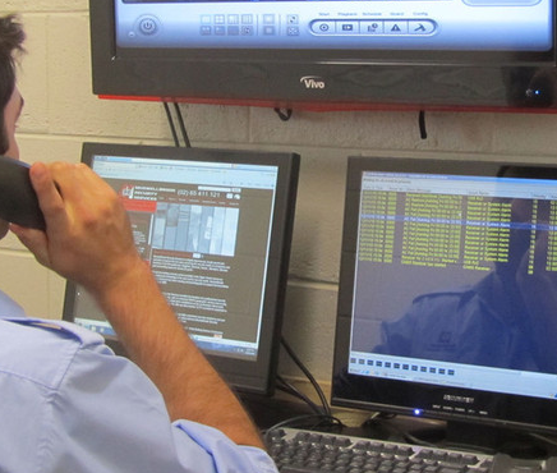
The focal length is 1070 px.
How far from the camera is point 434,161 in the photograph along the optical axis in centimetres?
163

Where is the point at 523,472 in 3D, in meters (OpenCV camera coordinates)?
(0.29, 0.28, 1.28)

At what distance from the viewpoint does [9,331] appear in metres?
1.00

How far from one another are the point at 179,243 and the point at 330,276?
0.27m

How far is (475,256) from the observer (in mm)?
1590

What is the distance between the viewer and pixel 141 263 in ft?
4.33

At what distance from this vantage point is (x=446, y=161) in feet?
5.32

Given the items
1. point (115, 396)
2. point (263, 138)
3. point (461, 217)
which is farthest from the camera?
point (263, 138)

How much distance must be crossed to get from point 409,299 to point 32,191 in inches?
25.7

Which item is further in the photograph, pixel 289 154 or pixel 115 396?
pixel 289 154

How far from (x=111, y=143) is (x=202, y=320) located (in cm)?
37

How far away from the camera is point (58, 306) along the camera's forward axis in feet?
7.18

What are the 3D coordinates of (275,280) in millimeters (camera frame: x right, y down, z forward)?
(-5, 71, 1754)

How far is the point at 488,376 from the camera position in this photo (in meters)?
1.57

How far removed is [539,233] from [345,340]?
0.35 meters

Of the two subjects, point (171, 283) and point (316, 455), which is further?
point (171, 283)

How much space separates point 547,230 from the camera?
1.54 metres

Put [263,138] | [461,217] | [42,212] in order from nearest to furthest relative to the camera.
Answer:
1. [42,212]
2. [461,217]
3. [263,138]

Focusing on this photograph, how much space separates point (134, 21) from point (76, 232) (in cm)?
74

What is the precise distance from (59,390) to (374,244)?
31.5 inches

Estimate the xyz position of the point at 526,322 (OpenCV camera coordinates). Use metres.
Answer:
(0.36, 0.12, 1.54)

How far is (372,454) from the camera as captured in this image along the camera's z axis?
148 cm
